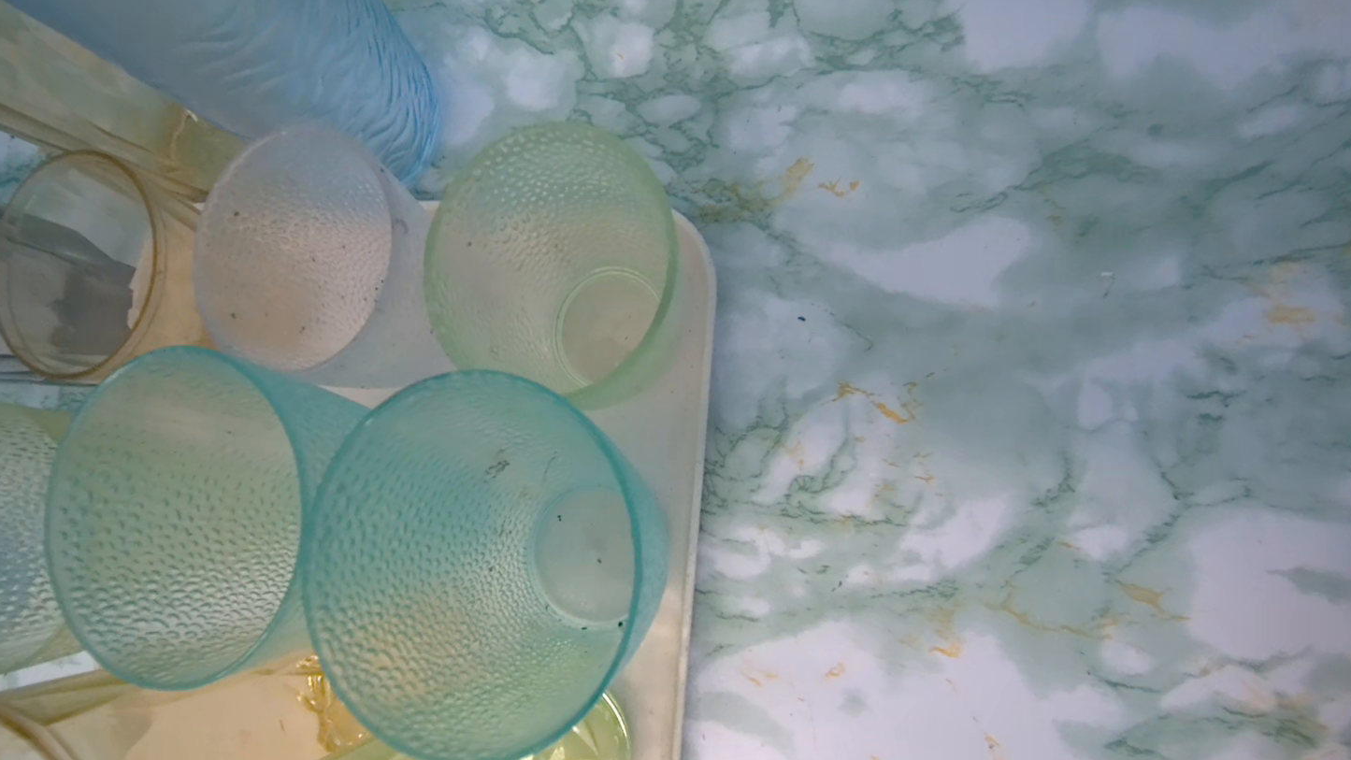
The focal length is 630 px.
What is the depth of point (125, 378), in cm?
16.0
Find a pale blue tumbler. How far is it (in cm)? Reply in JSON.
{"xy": [237, 14], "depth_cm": 17.3}
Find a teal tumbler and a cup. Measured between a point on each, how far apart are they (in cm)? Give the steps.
Teal tumbler: at (200, 443), depth ≈ 15.5 cm
Cup: at (555, 224), depth ≈ 17.2 cm
Offset in the image plane ≈ 10.4 cm
Depth offset = 17.2 - 15.5 = 1.7 cm
Distance = √(offset in the image plane² + depth offset²) = √(10.4² + 1.7²) = 10.5 cm
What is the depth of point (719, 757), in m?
0.236
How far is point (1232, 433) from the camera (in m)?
0.204
